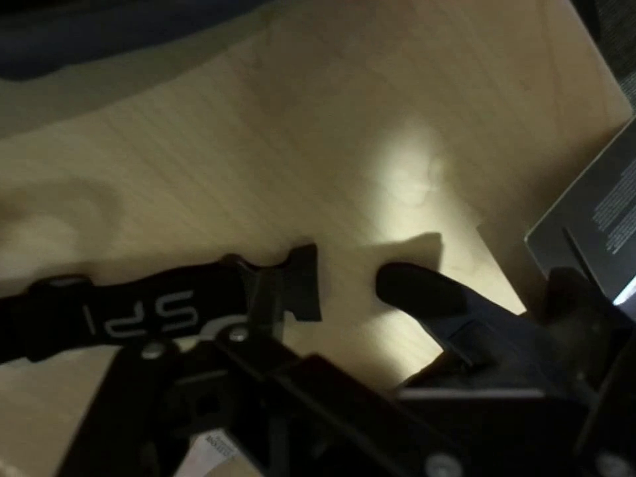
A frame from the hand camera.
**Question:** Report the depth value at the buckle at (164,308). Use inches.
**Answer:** 7.5 inches

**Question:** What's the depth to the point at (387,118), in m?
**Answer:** 0.187 metres

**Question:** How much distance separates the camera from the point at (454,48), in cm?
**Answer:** 17.9 centimetres

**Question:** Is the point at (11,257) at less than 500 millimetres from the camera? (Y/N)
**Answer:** Y

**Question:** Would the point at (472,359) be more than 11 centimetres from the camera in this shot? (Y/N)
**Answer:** Y

